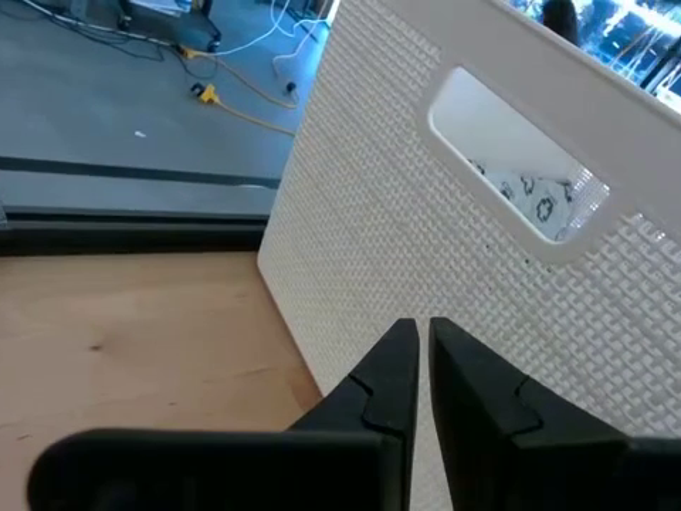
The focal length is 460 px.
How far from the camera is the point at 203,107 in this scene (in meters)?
2.178

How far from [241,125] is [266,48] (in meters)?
1.131

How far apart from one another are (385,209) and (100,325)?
15.8 cm

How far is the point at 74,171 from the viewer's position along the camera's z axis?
58.34 inches

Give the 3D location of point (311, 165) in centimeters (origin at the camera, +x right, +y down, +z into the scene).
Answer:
(-1.7, -5.2, 26.9)

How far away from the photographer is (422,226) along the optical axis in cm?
20.3

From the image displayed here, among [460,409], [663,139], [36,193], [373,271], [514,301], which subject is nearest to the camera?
[460,409]

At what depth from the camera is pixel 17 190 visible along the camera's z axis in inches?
52.30

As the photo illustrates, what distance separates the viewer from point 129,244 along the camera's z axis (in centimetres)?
28.0

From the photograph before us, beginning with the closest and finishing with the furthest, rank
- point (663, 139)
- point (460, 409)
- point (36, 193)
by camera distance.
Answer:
1. point (460, 409)
2. point (663, 139)
3. point (36, 193)

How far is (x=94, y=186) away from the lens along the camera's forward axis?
146.7 centimetres

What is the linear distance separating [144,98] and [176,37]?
65.3 centimetres

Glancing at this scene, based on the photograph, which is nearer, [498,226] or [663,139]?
[663,139]

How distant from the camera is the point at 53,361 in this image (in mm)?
218

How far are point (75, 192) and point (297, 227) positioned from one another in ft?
4.527

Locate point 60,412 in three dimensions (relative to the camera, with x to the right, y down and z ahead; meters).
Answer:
(-0.121, 0.068, 0.203)

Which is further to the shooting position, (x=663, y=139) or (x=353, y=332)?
(x=353, y=332)

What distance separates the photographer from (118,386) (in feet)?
0.731

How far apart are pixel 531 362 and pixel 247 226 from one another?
22.6 cm

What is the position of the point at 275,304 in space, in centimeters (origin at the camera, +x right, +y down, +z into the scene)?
(-4.3, 3.3, 31.3)

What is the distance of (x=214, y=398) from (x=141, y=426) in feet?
0.124

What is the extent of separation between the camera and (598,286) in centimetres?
14.0
